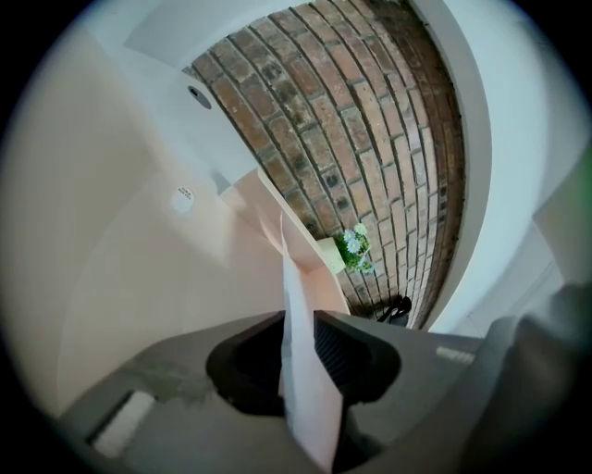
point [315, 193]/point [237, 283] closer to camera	point [237, 283]
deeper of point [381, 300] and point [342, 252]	point [381, 300]
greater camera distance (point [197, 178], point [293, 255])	point [293, 255]
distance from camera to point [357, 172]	35.0 cm
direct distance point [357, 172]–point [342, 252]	22.8 cm
